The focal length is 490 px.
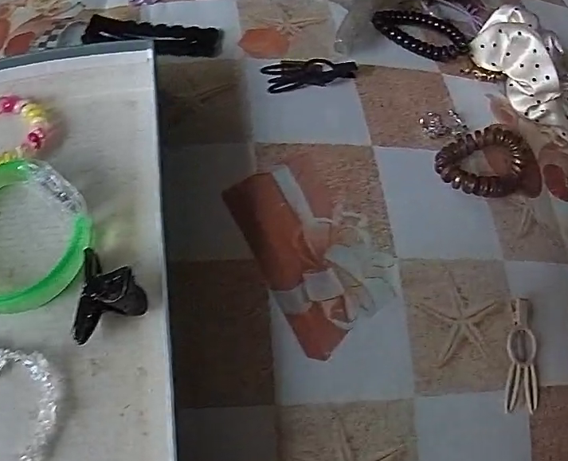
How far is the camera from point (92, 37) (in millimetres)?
270

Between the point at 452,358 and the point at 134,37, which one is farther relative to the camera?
the point at 134,37

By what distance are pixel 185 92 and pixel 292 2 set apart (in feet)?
0.379

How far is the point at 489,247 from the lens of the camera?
0.809 feet

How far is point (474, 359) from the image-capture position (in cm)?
21.7

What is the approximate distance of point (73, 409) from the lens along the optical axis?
0.178m

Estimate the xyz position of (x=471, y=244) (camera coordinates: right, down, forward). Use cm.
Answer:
(9.8, 0.3, 24.6)

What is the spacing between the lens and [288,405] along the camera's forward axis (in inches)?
7.70

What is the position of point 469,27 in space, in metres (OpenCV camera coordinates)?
(0.144, -0.158, 0.334)

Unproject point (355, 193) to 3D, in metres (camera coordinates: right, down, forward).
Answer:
(0.037, -0.020, 0.249)

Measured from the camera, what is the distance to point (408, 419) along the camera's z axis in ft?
0.655

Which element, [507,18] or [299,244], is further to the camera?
[507,18]

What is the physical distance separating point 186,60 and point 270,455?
0.728ft

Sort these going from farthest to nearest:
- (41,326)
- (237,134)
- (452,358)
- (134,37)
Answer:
1. (134,37)
2. (237,134)
3. (452,358)
4. (41,326)

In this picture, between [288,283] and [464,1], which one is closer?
[288,283]

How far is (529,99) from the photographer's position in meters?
0.276

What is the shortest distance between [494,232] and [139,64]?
20.7 centimetres

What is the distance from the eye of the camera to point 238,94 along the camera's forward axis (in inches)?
10.63

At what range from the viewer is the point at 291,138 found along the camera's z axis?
259 millimetres

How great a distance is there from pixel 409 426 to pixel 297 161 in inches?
5.47

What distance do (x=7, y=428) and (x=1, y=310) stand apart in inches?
2.05

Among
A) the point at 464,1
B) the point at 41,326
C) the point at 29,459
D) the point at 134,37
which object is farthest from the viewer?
the point at 464,1

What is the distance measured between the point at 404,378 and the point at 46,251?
6.80 inches
